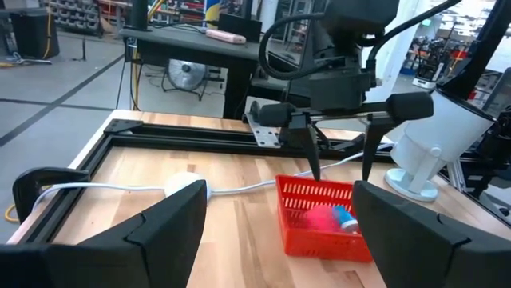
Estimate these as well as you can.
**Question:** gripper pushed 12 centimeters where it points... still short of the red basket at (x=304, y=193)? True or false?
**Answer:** True.

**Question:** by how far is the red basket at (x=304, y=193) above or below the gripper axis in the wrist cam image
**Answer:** 15.1 centimeters down.

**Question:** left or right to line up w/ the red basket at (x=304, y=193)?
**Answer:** Right.

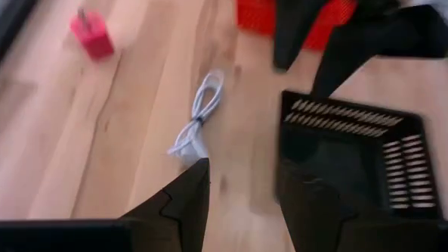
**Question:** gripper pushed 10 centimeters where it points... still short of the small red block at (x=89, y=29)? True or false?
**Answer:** True.

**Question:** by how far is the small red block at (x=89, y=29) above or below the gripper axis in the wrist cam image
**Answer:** 6.4 centimeters up.

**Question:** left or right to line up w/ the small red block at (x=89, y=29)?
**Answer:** Left.

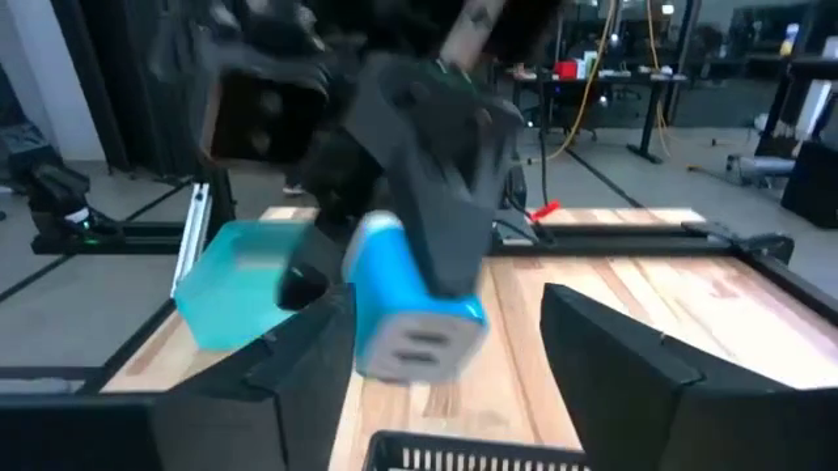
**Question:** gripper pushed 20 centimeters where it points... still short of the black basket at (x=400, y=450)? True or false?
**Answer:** False.

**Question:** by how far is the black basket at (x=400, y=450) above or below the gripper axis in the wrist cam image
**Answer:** 16.8 centimeters down.

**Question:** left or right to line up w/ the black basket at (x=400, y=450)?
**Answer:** Left.

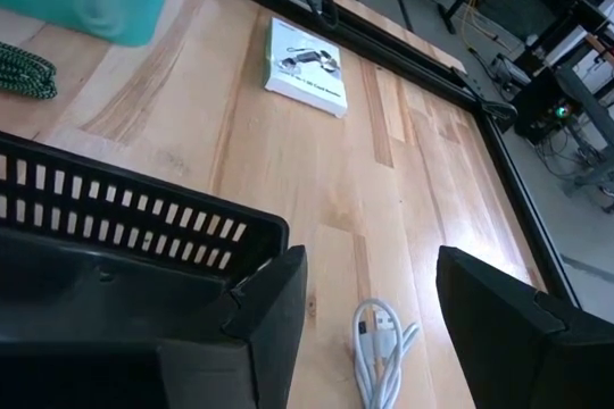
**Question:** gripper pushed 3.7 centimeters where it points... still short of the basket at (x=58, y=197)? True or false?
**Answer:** True.

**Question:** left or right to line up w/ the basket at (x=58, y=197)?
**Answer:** Left.

